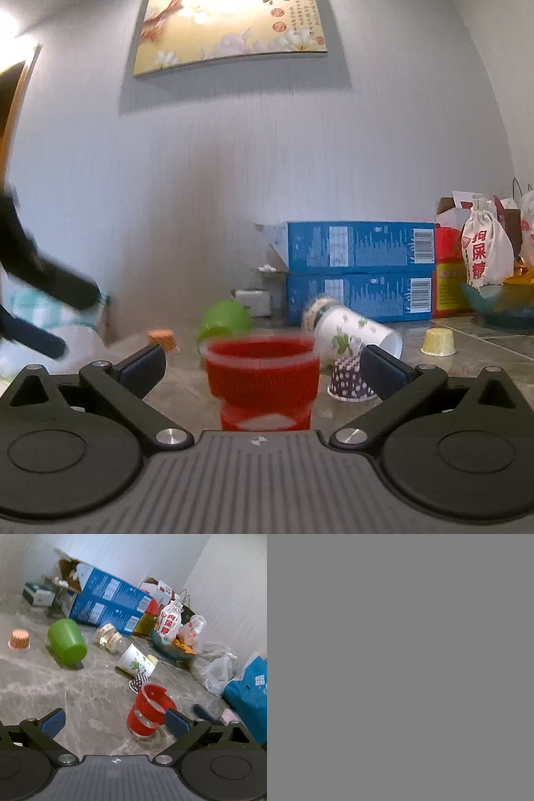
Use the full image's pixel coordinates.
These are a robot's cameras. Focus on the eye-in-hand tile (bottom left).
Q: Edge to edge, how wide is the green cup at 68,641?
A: 6.5 cm
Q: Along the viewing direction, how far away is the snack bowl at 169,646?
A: 64.6 cm
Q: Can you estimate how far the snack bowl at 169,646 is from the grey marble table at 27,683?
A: 56.4 cm
